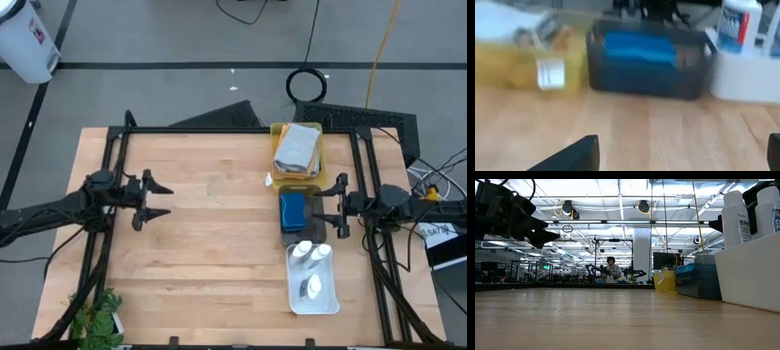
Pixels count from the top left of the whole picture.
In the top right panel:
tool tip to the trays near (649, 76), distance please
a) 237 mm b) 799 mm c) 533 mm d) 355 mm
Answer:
d
